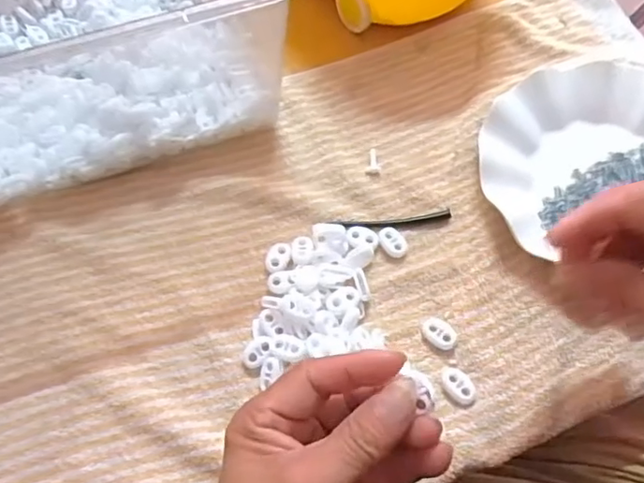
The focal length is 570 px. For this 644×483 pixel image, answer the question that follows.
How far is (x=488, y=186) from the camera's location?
0.39 meters

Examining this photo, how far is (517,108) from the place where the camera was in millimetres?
428

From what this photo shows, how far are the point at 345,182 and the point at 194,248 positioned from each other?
11.8 cm

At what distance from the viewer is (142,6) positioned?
1.522 ft

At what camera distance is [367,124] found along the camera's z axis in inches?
17.55

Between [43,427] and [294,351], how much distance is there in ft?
0.52

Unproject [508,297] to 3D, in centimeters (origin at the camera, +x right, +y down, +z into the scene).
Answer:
(12.1, 3.6, 37.7)

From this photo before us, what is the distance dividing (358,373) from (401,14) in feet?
1.10

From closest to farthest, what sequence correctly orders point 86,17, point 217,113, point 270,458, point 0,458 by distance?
point 270,458, point 0,458, point 217,113, point 86,17

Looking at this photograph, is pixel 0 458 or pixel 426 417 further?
pixel 0 458

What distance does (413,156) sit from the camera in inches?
16.90

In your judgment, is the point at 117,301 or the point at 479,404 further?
the point at 117,301

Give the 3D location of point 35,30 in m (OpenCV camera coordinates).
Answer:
(-0.243, -0.179, 0.480)

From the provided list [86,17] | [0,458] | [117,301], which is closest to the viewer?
[0,458]

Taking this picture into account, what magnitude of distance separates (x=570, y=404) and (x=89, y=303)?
12.17 inches

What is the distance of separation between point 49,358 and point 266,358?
13.9cm

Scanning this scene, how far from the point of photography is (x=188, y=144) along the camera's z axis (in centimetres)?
40.9

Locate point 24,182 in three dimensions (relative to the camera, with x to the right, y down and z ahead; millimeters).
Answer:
(-202, -40, 384)

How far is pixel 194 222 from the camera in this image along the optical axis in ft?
1.33

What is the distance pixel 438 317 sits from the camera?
1.202ft

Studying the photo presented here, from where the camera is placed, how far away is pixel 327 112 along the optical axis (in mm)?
448

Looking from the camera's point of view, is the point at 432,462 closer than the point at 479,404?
Yes

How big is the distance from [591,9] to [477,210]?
23.5 centimetres
